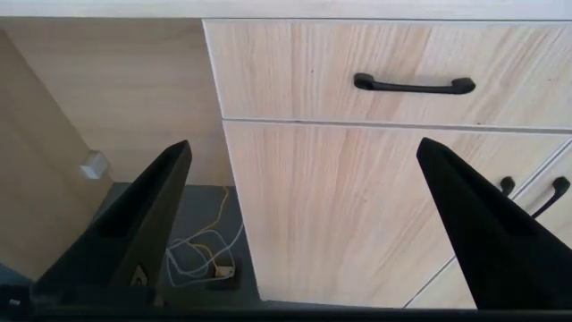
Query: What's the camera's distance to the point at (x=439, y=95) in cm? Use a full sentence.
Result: The distance between the camera and the point at (x=439, y=95) comes out to 32.2 centimeters.
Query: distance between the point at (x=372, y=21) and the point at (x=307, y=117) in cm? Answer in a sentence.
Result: The segment joining the point at (x=372, y=21) and the point at (x=307, y=117) has a length of 12.7 centimeters.
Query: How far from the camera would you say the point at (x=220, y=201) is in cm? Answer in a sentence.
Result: The point at (x=220, y=201) has a depth from the camera of 131.5 centimeters.
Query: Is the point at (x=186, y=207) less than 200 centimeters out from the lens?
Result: Yes
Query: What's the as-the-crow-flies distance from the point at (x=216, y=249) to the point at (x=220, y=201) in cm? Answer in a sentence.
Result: The straight-line distance between the point at (x=216, y=249) and the point at (x=220, y=201) is 21.8 centimeters.
